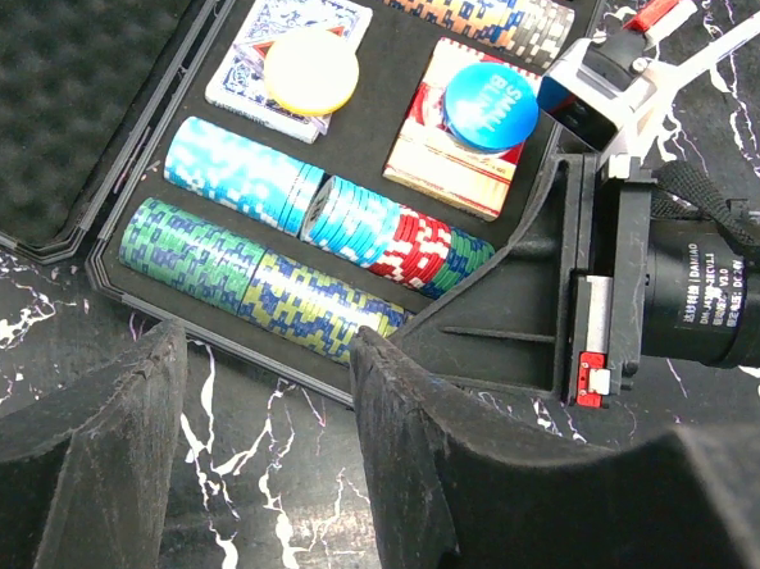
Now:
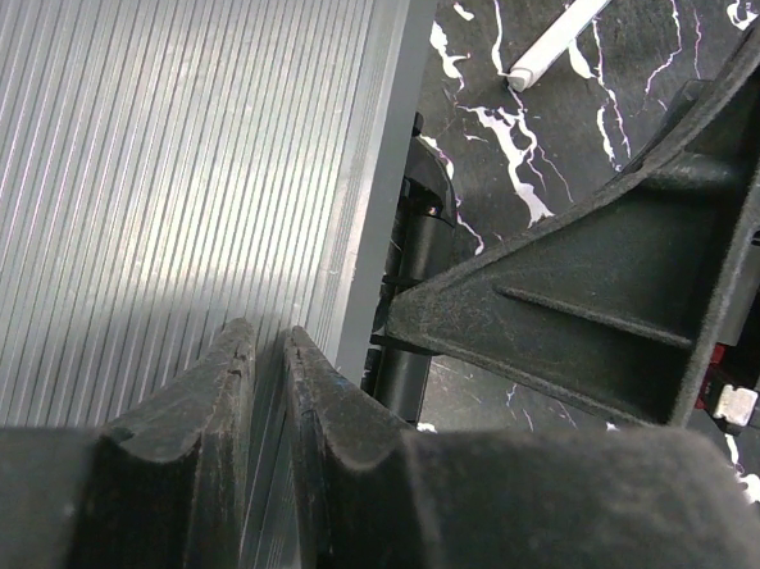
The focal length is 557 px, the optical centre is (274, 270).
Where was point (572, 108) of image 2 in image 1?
[709, 109]
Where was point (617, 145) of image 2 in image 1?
[745, 139]
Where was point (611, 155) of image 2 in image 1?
[740, 146]
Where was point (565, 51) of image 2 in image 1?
[707, 72]
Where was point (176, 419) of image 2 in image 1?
on the gripper
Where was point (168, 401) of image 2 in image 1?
on the gripper
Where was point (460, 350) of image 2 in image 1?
moved
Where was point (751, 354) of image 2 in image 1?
moved
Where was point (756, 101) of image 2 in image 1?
moved
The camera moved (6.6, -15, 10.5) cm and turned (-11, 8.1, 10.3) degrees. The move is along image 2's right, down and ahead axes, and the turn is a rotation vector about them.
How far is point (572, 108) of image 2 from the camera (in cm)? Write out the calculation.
Same point in image 1: (709, 109)
Lens distortion: too large to triangulate
Depth by eye ≈ 27.6 cm
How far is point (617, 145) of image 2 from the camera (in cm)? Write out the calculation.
Same point in image 1: (745, 139)
Lens distortion: too large to triangulate
Depth by eye ≈ 27.8 cm
